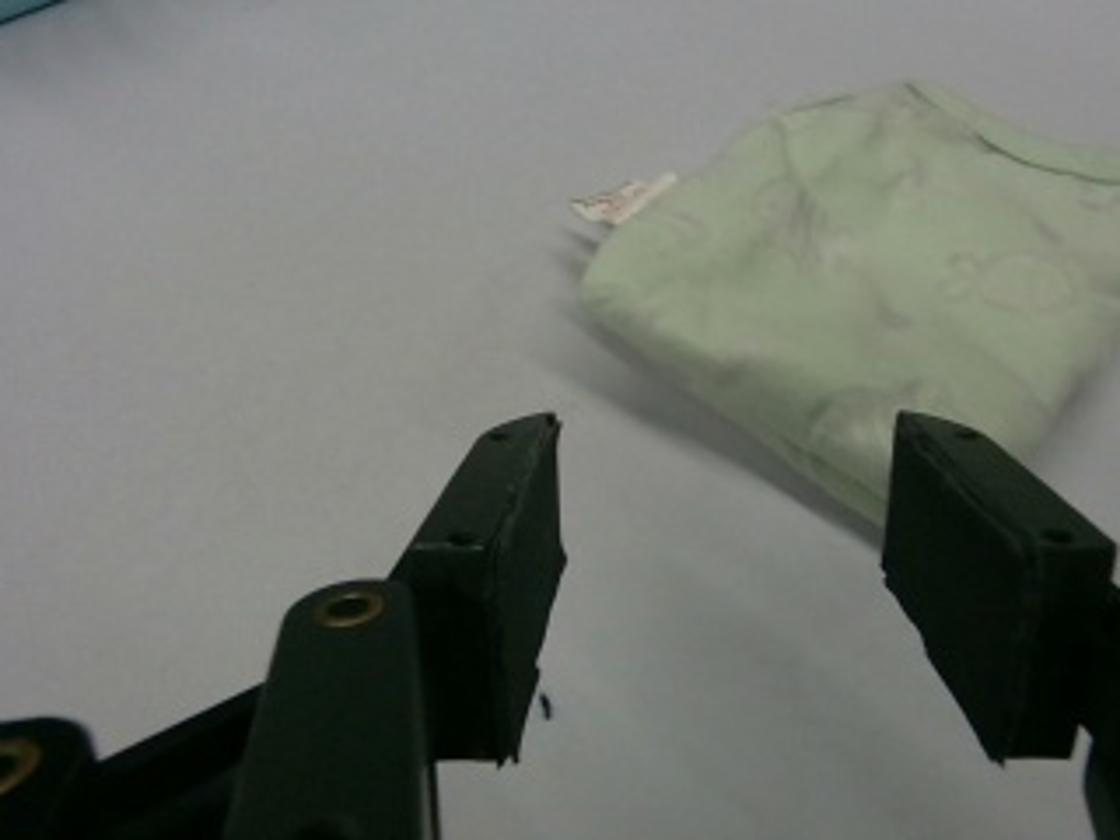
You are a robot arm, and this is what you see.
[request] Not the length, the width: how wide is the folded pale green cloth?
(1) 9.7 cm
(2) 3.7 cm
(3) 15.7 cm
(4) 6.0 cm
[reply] 1
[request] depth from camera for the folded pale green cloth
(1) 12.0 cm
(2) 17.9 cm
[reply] 2
